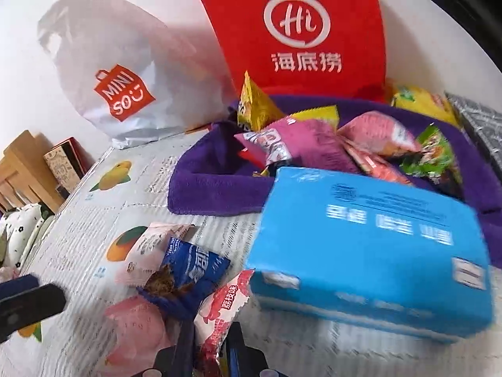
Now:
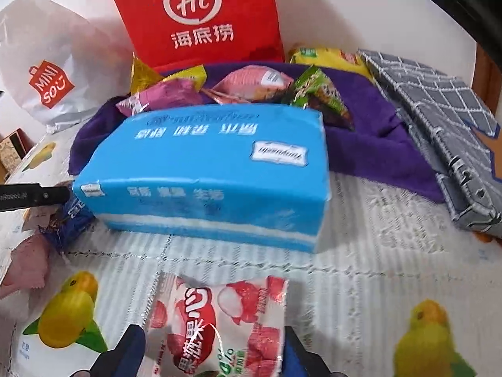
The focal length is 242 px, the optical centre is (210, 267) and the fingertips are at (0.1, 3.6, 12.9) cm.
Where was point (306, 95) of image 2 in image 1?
[440, 167]
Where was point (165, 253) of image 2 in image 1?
[335, 344]
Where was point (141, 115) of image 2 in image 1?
[308, 173]
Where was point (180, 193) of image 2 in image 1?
[396, 307]
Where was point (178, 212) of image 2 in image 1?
[371, 314]
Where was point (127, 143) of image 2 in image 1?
[318, 221]
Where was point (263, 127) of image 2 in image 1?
[452, 234]
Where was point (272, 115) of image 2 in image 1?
[452, 216]
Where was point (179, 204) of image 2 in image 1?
[383, 312]
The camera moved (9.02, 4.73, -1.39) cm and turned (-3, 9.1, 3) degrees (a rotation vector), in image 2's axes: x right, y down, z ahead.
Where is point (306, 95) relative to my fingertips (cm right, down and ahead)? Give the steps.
In image 1: (440, 167)
Lens distortion: too large to triangulate
Estimated depth: about 16.5 cm
Right of the camera: about 8.7 cm
Down from the camera: about -15.4 cm
From the fingertips = (right, down, depth) - fingertips = (8.7, -15.4, 16.5) - (0.1, 3.6, 12.9) = (8.6, -19.0, 3.6) cm
Would closing now pinch that exact spot? no
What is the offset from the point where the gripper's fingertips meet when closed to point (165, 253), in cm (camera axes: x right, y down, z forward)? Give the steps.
In image 1: (335, 344)
Lens distortion: too large to triangulate
Estimated depth: about 16.2 cm
Right of the camera = (x - centre x) * depth / focal length = (165 - 210) * 16.2 / 242 = -3.0 cm
Down from the camera = (y - centre y) * depth / focal length = (253 - 267) * 16.2 / 242 = -0.9 cm
From the fingertips = (right, down, depth) - fingertips = (-3.0, -0.9, 16.2) - (0.1, 3.6, 12.9) = (-3.1, -4.5, 3.3) cm
Would closing now pinch that exact spot? no
